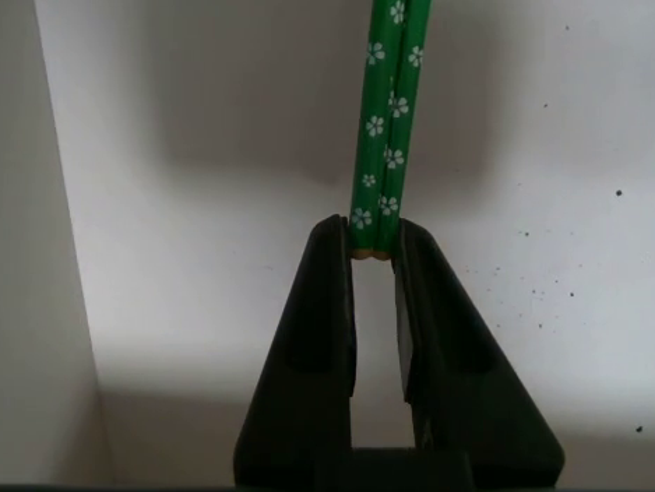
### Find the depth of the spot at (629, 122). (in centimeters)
12.8 cm

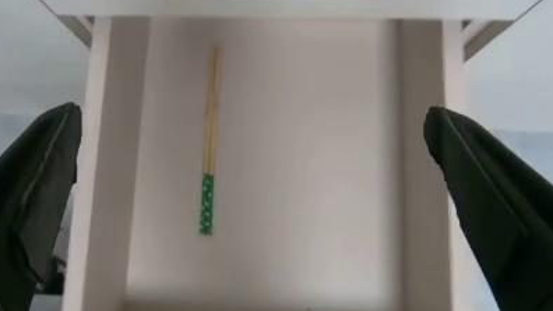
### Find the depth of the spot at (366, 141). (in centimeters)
55.5 cm

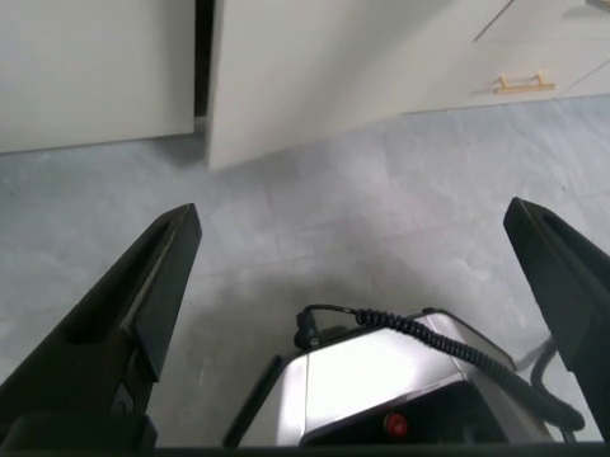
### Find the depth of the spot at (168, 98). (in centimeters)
55.4 cm

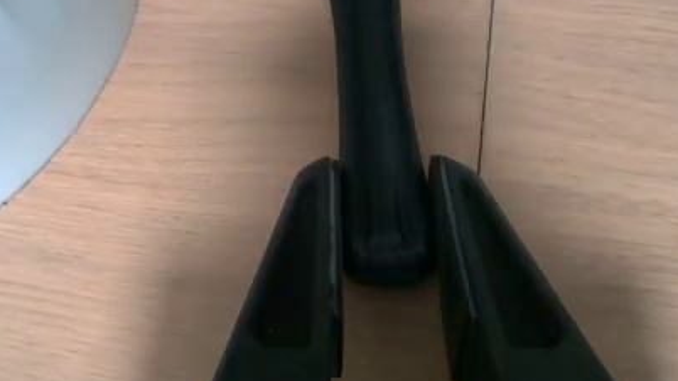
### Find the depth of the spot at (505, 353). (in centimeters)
7.6 cm

